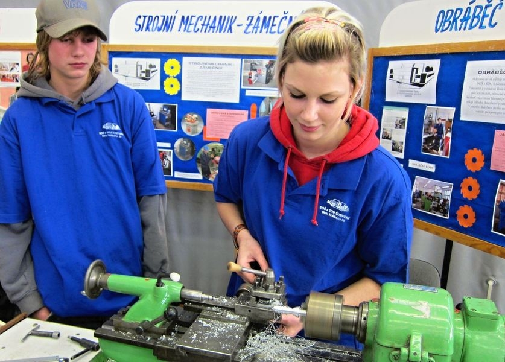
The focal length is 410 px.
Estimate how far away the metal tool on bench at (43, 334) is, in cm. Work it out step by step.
Endpoints: (21, 339), (60, 335)
Real span ≈ 12.8 cm
Span in the image = √((60 − 21)² + (339 − 335)²) = 39 px
Distance from the camera = focal length × real span / span in the image = 410 × 12.8 / 39 = 134.6 cm
